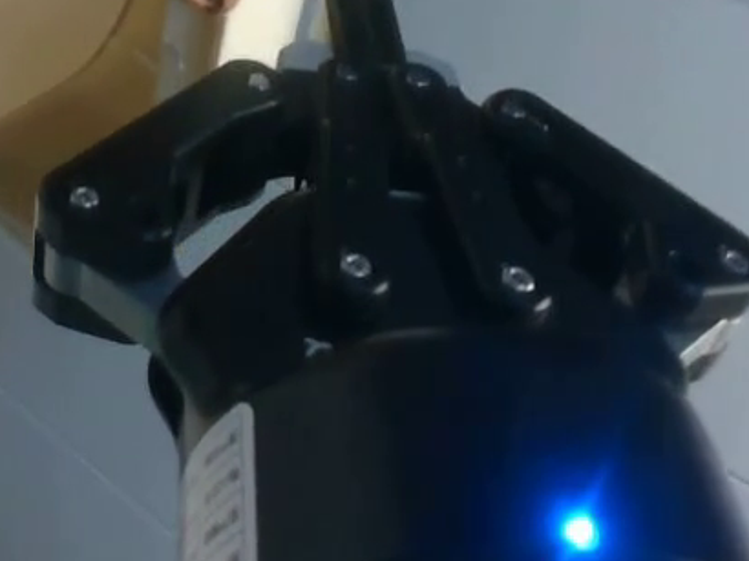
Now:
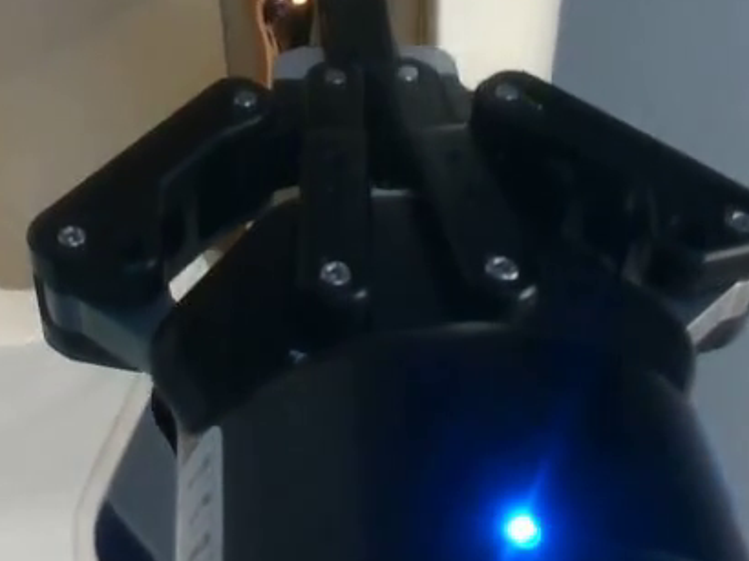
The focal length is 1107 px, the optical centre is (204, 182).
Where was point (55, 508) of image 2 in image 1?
out of view
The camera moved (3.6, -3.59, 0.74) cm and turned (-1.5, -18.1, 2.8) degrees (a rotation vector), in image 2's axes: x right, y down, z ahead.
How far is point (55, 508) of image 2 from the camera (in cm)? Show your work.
Same point in image 1: out of view, so can't triangulate
Estimated depth ≈ 72.6 cm
